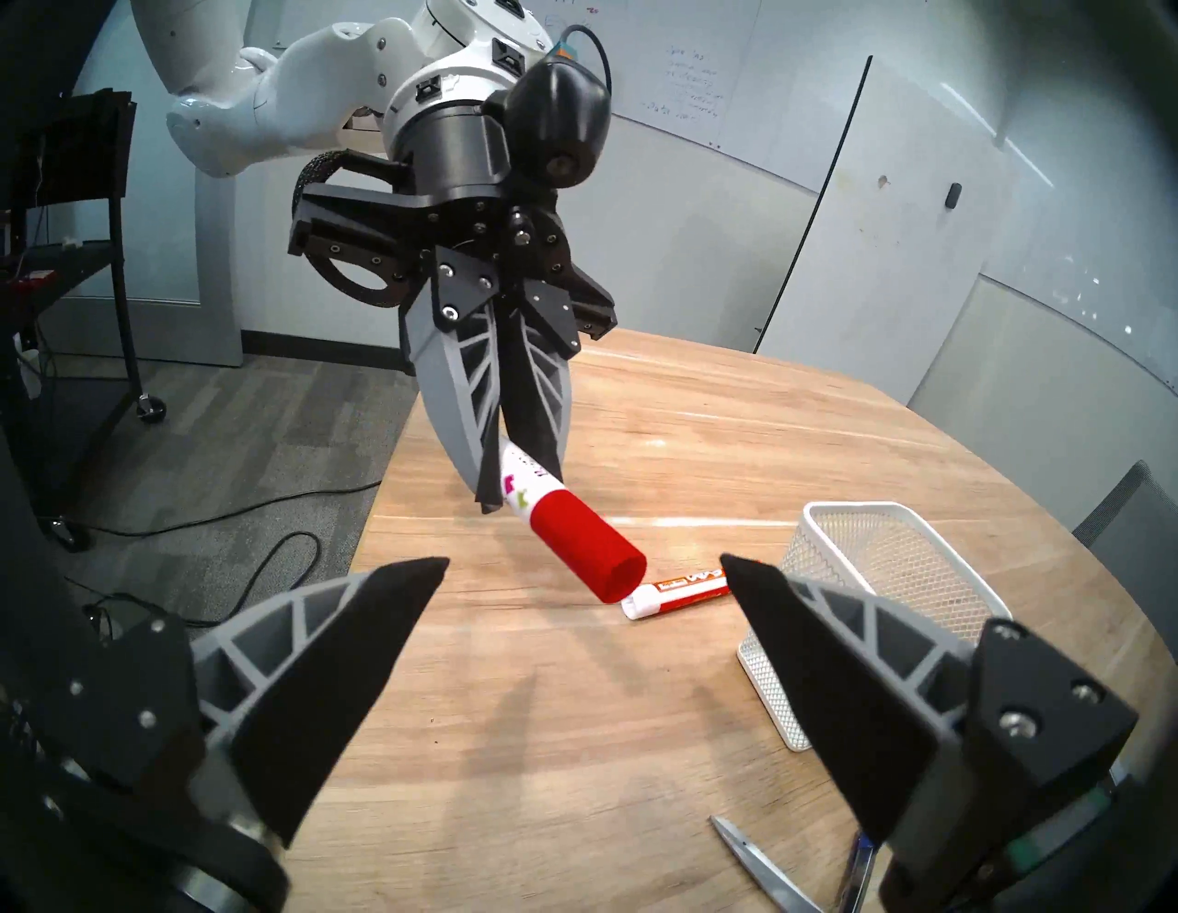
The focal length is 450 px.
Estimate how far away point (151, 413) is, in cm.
125.2
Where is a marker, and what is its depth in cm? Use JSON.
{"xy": [582, 540], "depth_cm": 12.0}
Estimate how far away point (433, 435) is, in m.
0.380
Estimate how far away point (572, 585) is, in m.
0.282
